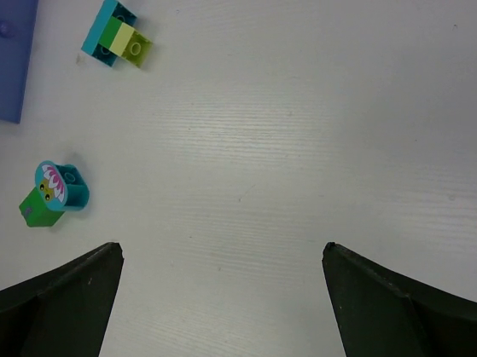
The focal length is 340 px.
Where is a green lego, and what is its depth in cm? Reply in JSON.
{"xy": [38, 216], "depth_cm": 38.2}
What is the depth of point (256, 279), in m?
0.305
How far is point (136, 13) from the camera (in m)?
0.373
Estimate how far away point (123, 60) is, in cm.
37.8
